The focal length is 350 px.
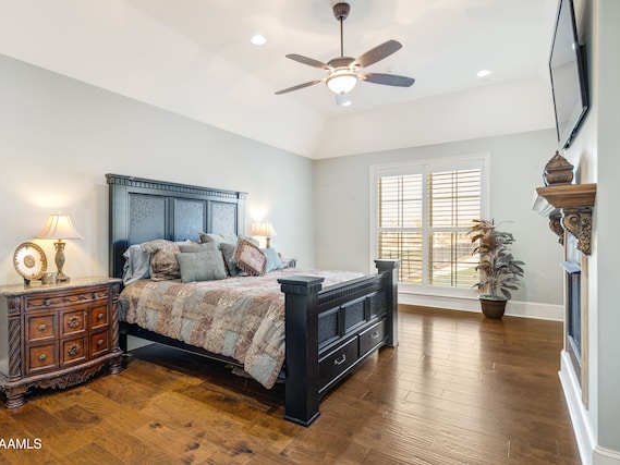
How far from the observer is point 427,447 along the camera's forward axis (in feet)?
6.82

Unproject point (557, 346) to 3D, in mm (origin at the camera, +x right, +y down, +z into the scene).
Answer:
(2708, 1256, 3967)

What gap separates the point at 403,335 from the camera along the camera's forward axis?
14.3ft

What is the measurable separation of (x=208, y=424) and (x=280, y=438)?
20.1 inches

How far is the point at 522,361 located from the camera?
353 centimetres

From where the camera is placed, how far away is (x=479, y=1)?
3.19 meters

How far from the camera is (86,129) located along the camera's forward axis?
339cm

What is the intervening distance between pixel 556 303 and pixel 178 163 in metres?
5.56

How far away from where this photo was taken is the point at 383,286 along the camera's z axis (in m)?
3.75

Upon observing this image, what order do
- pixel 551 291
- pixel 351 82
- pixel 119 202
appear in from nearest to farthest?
pixel 351 82 < pixel 119 202 < pixel 551 291

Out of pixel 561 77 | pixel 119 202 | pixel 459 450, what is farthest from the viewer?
pixel 119 202

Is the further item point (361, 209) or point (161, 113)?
point (361, 209)

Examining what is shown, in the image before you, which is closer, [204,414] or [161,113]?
[204,414]

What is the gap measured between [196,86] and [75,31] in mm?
1390

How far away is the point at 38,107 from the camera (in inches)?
120

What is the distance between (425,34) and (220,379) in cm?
394

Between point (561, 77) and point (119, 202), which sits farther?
point (119, 202)

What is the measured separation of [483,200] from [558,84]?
10.5 ft

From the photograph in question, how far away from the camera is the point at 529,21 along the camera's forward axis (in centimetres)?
350

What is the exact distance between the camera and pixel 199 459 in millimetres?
1909

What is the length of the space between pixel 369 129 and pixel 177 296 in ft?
15.0

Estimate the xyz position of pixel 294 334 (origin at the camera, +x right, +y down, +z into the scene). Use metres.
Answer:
(-0.10, 0.67, 2.29)

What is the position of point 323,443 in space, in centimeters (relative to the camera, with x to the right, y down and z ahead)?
(7, 125, 208)
